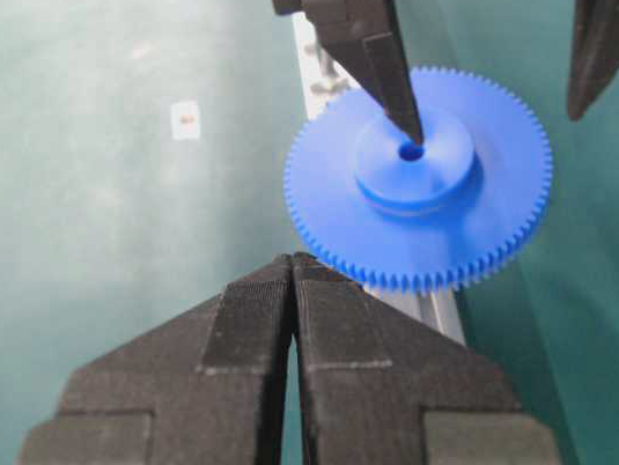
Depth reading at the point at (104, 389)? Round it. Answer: It's roughly 3 in from the lens.
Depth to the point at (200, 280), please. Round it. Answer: About 17 in.
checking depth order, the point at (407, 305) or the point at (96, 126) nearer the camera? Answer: The point at (407, 305) is nearer.
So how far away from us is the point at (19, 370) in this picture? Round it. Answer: 16 in, roughly.
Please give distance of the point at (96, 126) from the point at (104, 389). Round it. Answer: Close to 17 in.
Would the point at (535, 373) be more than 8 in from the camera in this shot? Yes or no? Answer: Yes.
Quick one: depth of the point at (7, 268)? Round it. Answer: The depth is 17 in.
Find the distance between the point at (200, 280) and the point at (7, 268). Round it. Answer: Best guess: 5 in.
